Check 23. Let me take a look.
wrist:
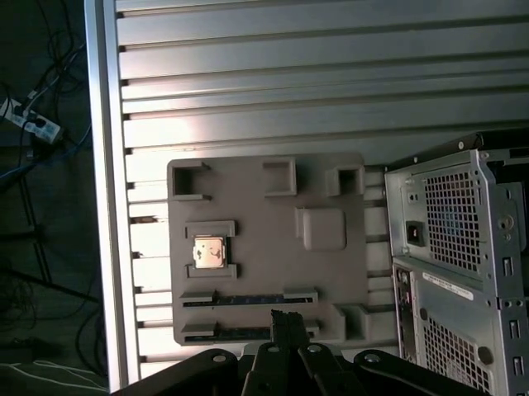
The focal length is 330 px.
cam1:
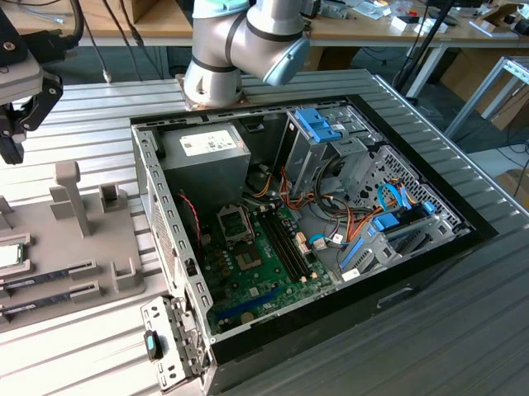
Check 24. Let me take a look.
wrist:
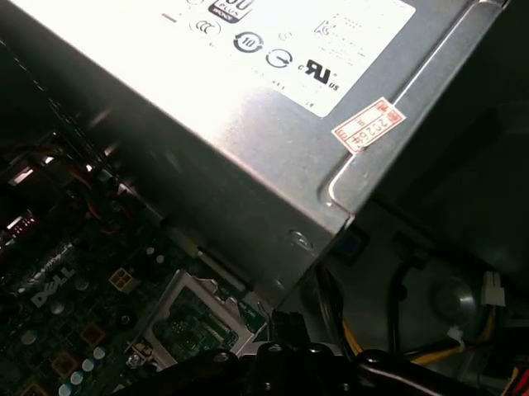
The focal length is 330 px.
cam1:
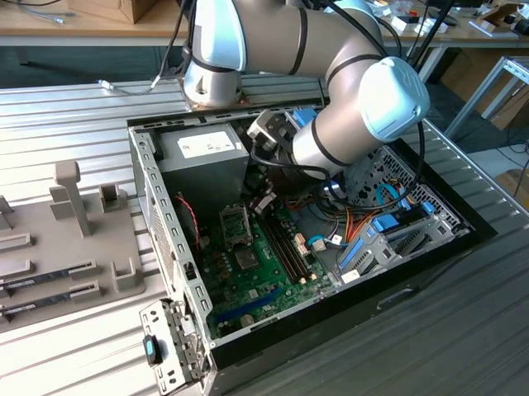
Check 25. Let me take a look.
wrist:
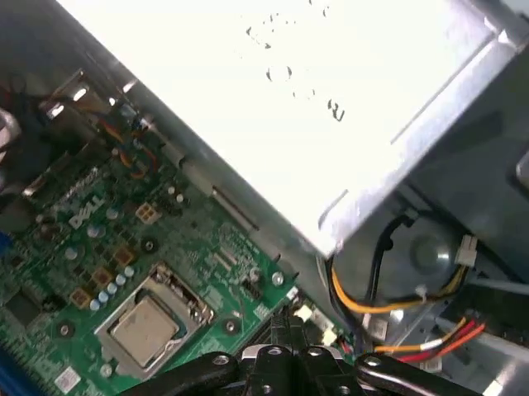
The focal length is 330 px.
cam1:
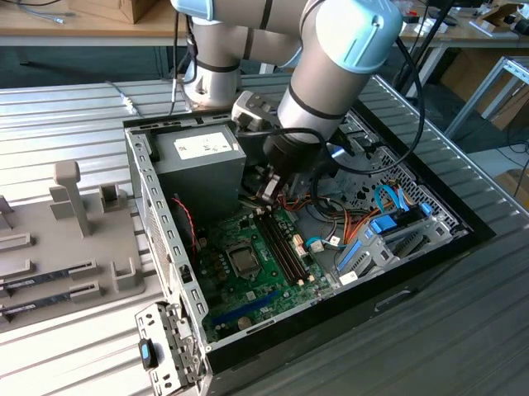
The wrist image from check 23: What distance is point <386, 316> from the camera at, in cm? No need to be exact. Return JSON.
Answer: {"answer_cm": 37}
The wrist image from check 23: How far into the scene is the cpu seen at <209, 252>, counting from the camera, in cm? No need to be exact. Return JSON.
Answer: {"answer_cm": 35}
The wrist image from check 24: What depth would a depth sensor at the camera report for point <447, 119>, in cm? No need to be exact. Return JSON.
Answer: {"answer_cm": 14}
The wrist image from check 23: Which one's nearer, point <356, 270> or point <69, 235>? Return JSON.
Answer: {"answer": "point <356, 270>"}
